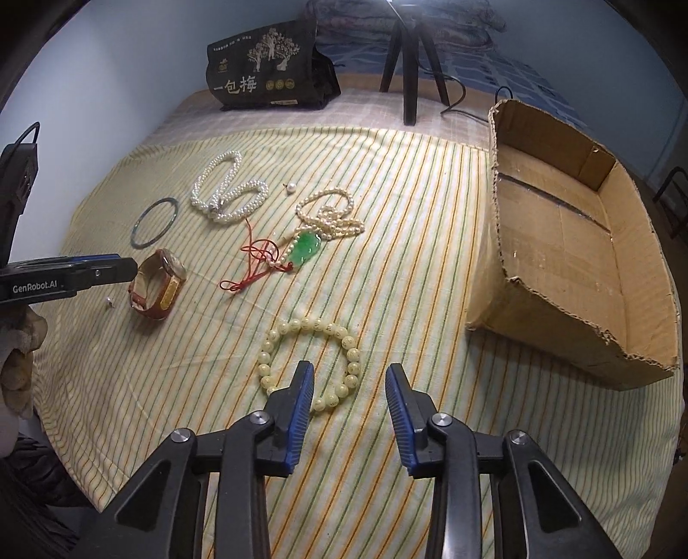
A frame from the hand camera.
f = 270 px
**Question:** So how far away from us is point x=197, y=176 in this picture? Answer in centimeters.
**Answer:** Maybe 25.6 cm.

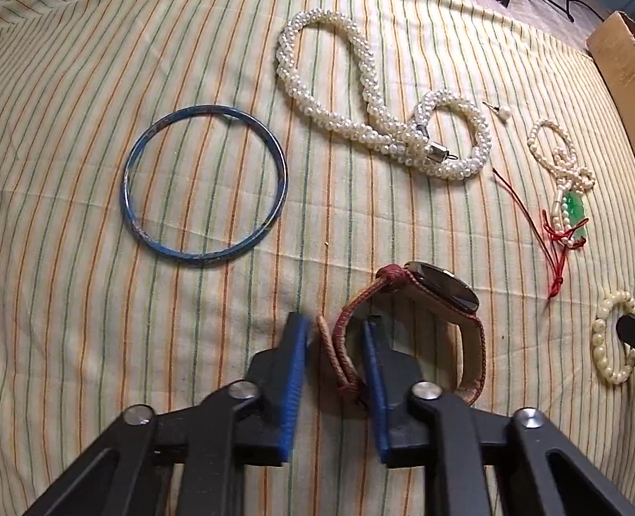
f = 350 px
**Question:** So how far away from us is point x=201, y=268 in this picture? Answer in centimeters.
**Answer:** Maybe 12.2 cm.

